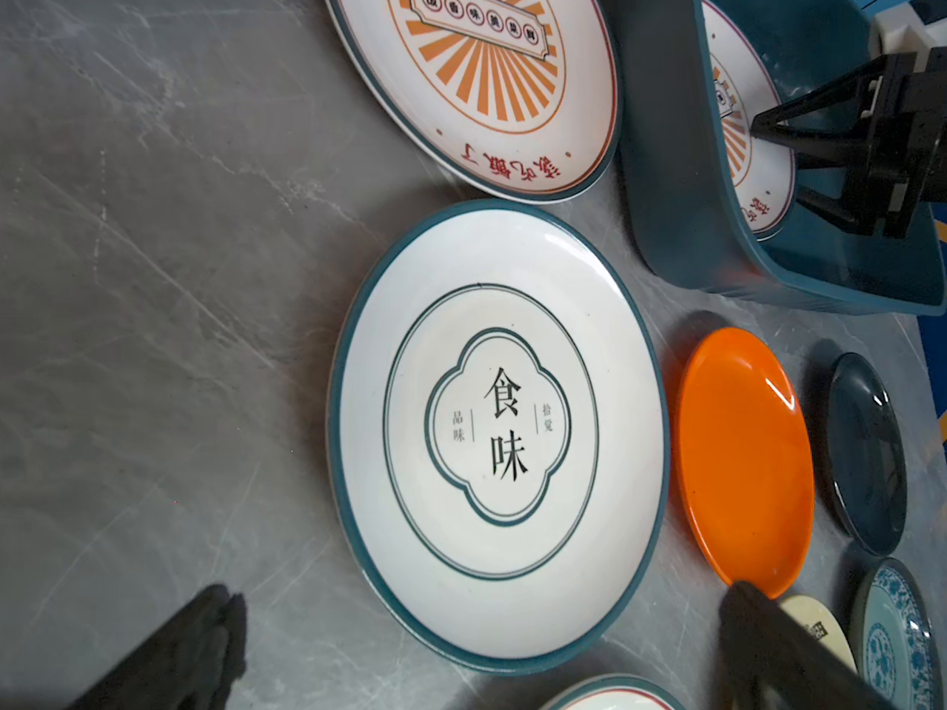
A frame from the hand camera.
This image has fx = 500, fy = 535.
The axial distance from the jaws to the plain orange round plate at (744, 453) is 0.194 m.
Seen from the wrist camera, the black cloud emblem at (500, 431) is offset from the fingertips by 0.011 m to the right.
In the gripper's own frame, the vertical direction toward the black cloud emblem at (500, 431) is down.
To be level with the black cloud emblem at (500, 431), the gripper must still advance 0.120 m.
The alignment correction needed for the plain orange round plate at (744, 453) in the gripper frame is 0.176 m to the right and 0.127 m down.
